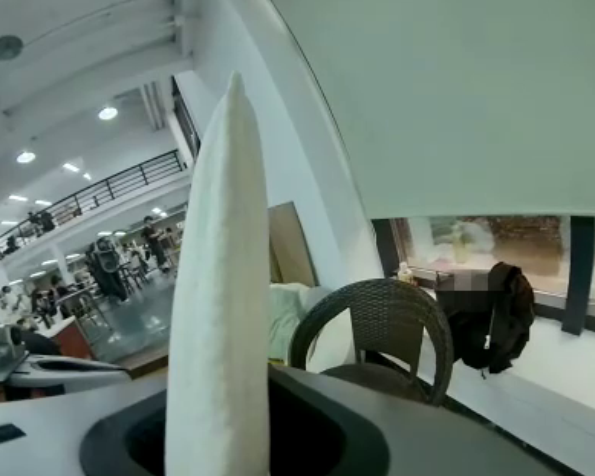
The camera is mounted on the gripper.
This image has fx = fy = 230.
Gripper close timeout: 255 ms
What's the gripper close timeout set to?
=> 255 ms
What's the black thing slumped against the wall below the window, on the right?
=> A black bag or backpack
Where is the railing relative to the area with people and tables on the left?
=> The railing is above the area with people and tables.
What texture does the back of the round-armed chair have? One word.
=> Woven
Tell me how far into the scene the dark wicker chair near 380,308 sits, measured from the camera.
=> 79.3 centimetres
